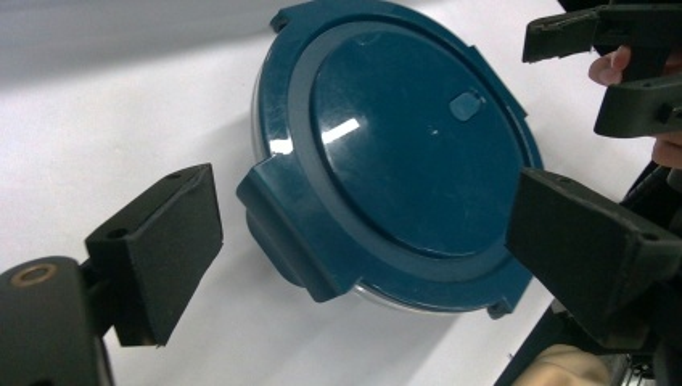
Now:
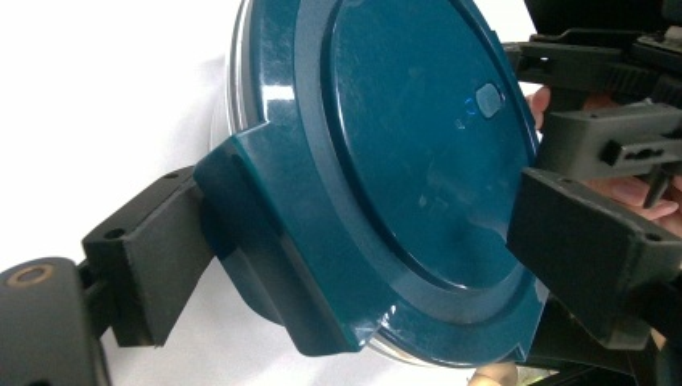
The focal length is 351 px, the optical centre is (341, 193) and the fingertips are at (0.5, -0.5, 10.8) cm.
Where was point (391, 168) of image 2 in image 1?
[370, 172]
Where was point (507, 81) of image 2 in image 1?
[489, 84]
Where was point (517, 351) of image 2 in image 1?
[503, 301]
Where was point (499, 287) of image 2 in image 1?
[483, 255]
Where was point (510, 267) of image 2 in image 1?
[493, 240]
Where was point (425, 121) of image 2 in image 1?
[401, 136]
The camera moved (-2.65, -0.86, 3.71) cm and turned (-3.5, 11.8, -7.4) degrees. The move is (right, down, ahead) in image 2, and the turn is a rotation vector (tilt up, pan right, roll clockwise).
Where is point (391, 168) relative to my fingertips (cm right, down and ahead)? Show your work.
Match in image 1: (370, 172)
Lens distortion: small
Without the rotation = (370, 172) rotated by (3.5, -11.8, 7.4) degrees = (301, 150)
Shift in x = 301 - 391 = -90 px
Pixels from centre = 301 - 341 = -40 px
Depth = (focal length · move right - pixels from centre · move ahead) / shift = (351 · (-2.65) - (-40) · 3.71) / (-90) = (-930.15 - (-148.4)) / (-90) = -781.75 / (-90) = 8.7 cm
Right of the camera = (x - centre x) · depth / focal length = (391 - 341) · 8.7 / 351 = 1.2 cm
Down from the camera = (y - centre y) · depth / focal length = (168 - 193) · 8.7 / 351 = -0.6 cm
Offset = (right, down, depth) - fingertips = (1.2, -0.6, 8.7) - (0.5, -0.5, 10.8) = (0.7, -0.1, -2.1) cm
Between the fingers? yes
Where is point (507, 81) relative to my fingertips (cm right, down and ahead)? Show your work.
Match in image 1: (489, 84)
Lens distortion: small
Without the rotation = (489, 84) rotated by (3.5, -11.8, 7.4) degrees = (425, 83)
Shift in x = 425 - 507 = -82 px
Pixels from centre = 425 - 341 = 84 px
Depth = (focal length · move right - pixels from centre · move ahead) / shift = (351 · (-2.65) - 84 · 3.71) / (-82) = (-930.15 - 311.64) / (-82) = -1241.79 / (-82) = 15.1 cm
Right of the camera = (x - centre x) · depth / focal length = (507 - 341) · 15.1 / 351 = 7.1 cm
Down from the camera = (y - centre y) · depth / focal length = (81 - 193) · 15.1 / 351 = -4.8 cm
Offset = (right, down, depth) - fingertips = (7.1, -4.8, 15.1) - (0.5, -0.5, 10.8) = (6.6, -4.3, 4.3) cm
Between the fingers? no
